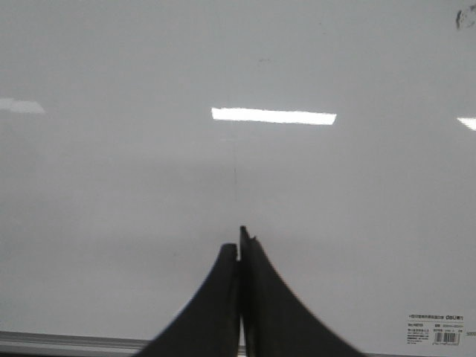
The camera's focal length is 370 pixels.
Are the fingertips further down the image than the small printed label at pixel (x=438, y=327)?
No.

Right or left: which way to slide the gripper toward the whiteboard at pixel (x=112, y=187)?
In the photo, the whiteboard at pixel (x=112, y=187) is found to the left of the gripper.

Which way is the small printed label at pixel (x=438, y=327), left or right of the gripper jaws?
The side of the gripper that the small printed label at pixel (x=438, y=327) is on is the right.

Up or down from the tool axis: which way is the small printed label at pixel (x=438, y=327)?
In the gripper's frame, pointing straight at the small printed label at pixel (x=438, y=327) requires the gripper to move down.

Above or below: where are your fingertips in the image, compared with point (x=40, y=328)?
The fingertips appear above point (x=40, y=328) in the image.

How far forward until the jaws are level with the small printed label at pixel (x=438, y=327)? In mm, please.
In the gripper's forward direction, the gap from the tips to the small printed label at pixel (x=438, y=327) measures 160 millimetres.

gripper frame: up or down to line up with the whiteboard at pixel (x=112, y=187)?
To aim directly at the whiteboard at pixel (x=112, y=187), the end effector must shift, in its own frame, down.

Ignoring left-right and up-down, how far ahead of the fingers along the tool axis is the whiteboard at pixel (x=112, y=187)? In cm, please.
Projected onto the approach axis, the distance from the fingertips to the whiteboard at pixel (x=112, y=187) comes to 19.4 centimetres.

